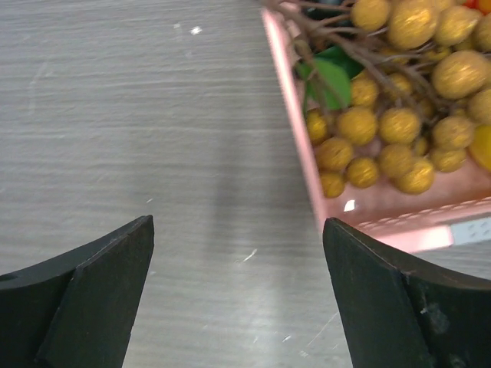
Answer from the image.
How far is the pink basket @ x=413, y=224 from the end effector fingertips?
11.0 cm
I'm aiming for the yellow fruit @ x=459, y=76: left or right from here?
right
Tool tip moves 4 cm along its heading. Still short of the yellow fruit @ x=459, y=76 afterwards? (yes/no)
yes
